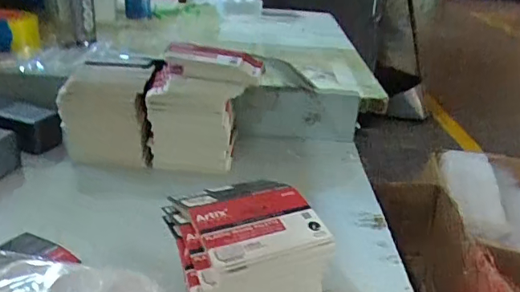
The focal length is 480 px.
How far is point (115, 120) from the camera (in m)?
0.631
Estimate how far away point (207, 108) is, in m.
0.626
